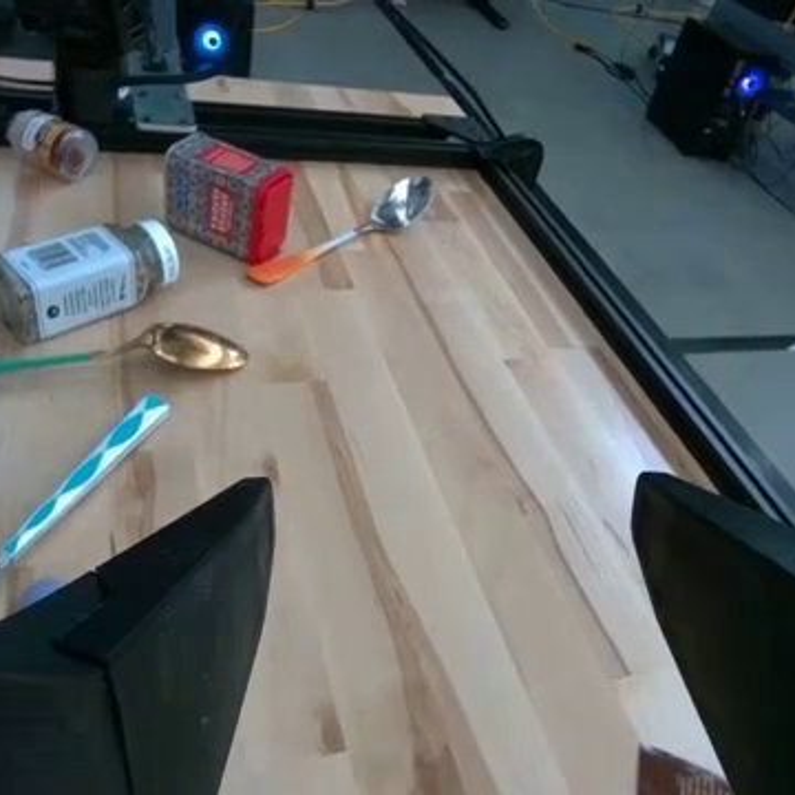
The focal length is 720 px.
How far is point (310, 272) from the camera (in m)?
0.54
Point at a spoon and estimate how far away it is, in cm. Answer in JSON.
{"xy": [403, 202], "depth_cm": 60.1}
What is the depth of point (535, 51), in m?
4.09
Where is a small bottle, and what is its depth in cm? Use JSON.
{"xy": [69, 279], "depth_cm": 42.0}
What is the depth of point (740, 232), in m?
2.86
